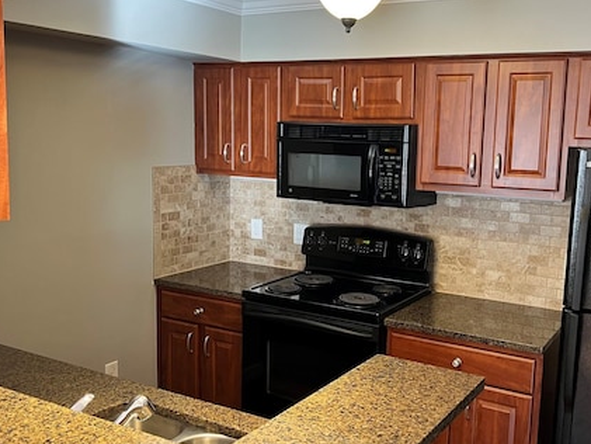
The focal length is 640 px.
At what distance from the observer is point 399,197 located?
2916 mm

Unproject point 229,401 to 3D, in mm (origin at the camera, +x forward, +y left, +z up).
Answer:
(3339, 337, -927)

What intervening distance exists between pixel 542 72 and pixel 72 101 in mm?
2083

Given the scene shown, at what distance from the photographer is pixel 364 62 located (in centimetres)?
302

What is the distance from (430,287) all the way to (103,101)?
1.85 meters

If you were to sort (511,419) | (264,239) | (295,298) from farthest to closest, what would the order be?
1. (264,239)
2. (295,298)
3. (511,419)

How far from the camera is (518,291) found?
9.85 ft

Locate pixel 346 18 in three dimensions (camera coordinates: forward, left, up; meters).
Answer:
(1.97, -0.16, 0.63)

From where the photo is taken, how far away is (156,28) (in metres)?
2.92

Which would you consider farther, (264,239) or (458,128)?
(264,239)

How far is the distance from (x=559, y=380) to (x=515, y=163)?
955mm

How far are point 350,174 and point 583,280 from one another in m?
1.28

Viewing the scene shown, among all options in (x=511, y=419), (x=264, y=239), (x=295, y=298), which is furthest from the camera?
(x=264, y=239)

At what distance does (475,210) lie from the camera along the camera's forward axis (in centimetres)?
309

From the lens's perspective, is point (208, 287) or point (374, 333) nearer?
point (374, 333)

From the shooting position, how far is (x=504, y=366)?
2535 millimetres

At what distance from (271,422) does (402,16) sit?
2.11m

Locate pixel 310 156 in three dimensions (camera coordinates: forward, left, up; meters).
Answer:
(3.16, -0.08, 0.32)

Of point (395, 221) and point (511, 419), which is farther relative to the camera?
point (395, 221)

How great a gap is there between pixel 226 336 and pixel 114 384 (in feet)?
4.19

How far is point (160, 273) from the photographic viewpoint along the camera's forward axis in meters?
3.55

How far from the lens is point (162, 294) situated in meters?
3.53

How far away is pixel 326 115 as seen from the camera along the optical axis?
3153 millimetres
